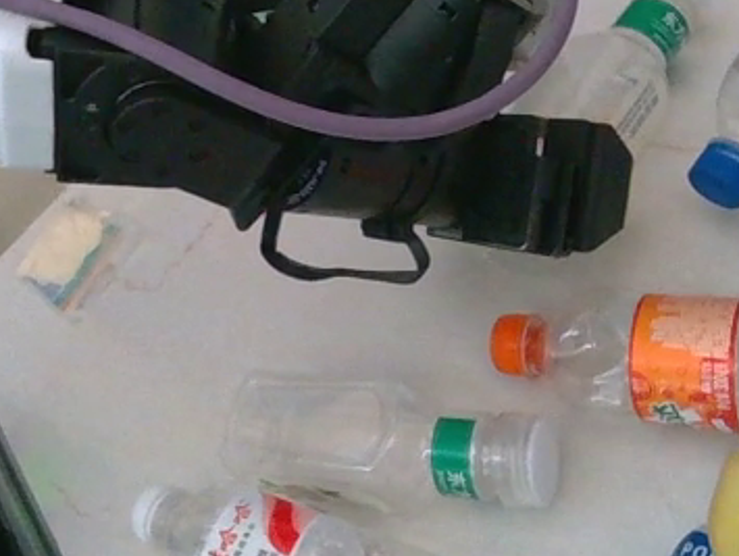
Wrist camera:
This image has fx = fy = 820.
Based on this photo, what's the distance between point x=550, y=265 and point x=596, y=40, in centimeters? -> 13.0 cm or so.
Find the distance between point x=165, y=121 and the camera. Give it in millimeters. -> Approximately 261 mm.
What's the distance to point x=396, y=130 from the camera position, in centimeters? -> Its depth is about 26.9 cm.
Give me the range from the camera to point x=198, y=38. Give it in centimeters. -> 26.1 cm.
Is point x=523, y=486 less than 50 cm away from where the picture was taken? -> yes
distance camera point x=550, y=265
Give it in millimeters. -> 465 mm, roughly.
